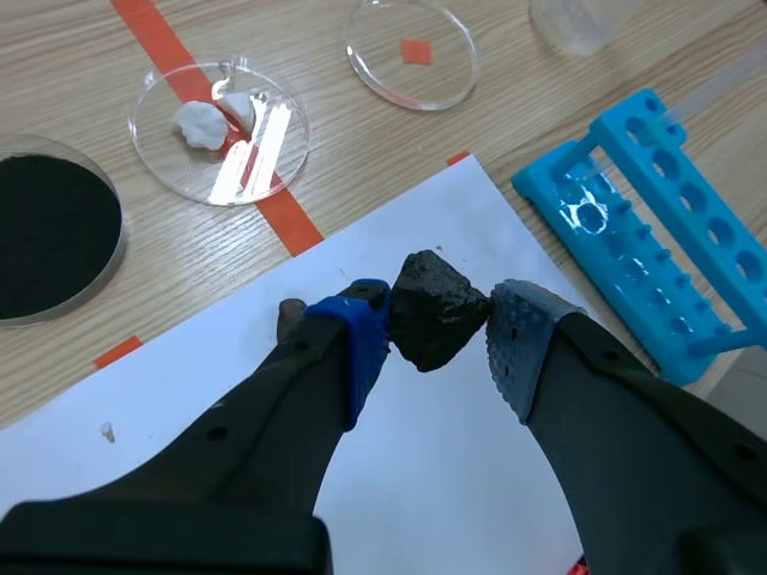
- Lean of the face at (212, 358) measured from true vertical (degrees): 90 degrees
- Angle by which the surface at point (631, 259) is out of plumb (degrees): 86 degrees
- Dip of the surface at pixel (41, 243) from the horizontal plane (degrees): 4 degrees
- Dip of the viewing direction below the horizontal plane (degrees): 65 degrees
